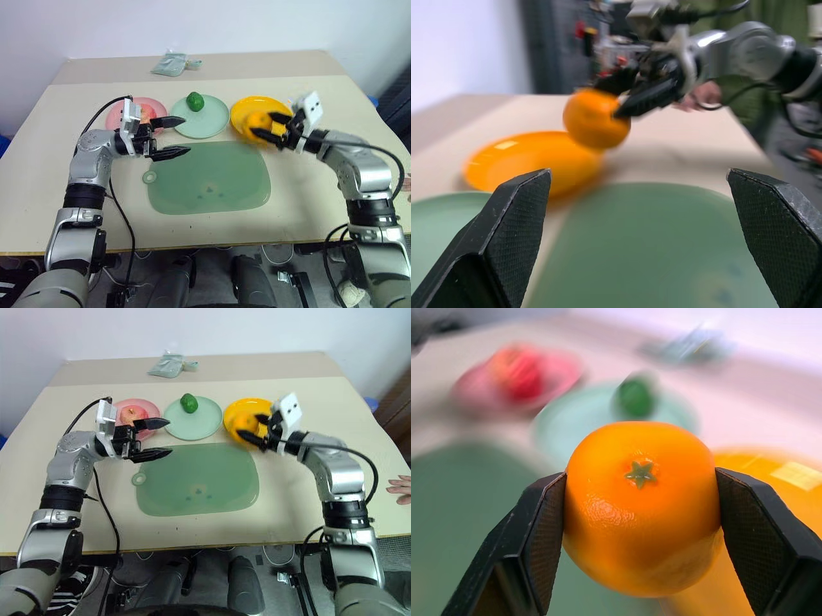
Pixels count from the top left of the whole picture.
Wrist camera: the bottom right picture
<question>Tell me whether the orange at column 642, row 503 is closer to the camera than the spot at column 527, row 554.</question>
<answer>no</answer>
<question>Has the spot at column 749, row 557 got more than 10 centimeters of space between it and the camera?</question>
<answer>no</answer>
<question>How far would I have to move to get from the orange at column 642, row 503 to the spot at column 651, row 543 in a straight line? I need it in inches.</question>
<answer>roughly 0.5 inches</answer>
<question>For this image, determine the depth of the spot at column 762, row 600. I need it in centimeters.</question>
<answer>I'd estimate 6.7 centimeters.</answer>
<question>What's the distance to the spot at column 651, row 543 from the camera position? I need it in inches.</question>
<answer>3.1 inches.</answer>
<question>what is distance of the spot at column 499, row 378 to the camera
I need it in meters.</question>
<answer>That's 0.348 meters.</answer>
